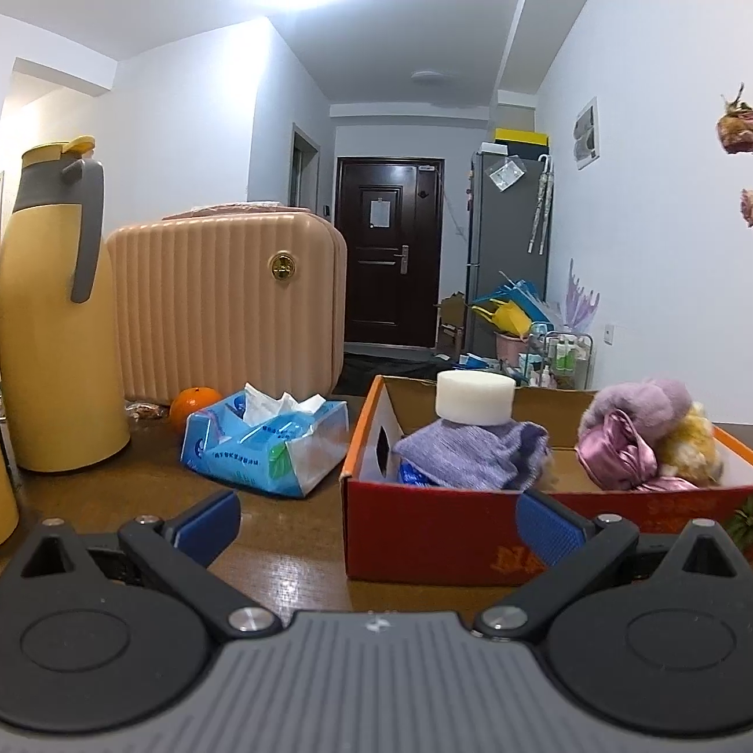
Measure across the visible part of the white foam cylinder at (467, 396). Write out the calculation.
Actual span ≈ 5.9 cm
Edge pixels: (435, 394), (513, 401)
Apparent span = √((513 - 435)² + (401 - 394)²) = 78 px
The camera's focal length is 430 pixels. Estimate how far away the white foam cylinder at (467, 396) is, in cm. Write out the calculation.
Depth = focal length × actual span / apparent span = 430 × 5.9 / 78 = 32.5 cm
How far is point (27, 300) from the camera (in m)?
0.276
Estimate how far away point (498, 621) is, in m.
0.059
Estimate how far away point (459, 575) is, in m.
0.237
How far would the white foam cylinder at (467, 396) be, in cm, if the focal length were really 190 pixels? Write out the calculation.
Depth = focal length × actual span / apparent span = 190 × 5.9 / 78 = 14.4 cm
